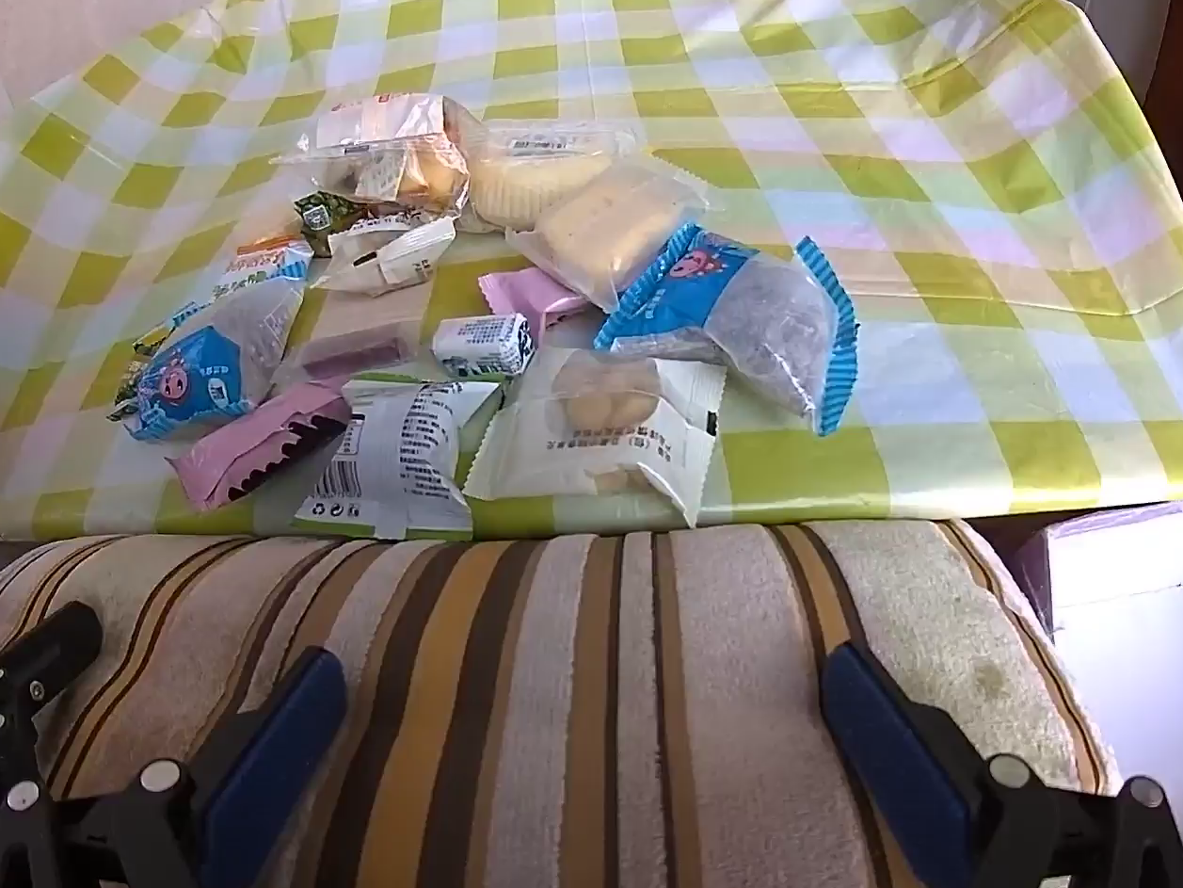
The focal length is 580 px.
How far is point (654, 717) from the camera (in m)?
0.102
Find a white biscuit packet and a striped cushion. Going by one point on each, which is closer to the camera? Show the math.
White biscuit packet: pixel (584, 425), depth ≈ 17.9 cm
Striped cushion: pixel (584, 849), depth ≈ 8.0 cm
Compare the depths: 8.0 < 17.9
Answer: striped cushion
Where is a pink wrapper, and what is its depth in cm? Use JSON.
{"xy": [527, 293], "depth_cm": 20.6}
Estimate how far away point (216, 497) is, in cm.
16.1
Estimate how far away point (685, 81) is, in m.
0.370
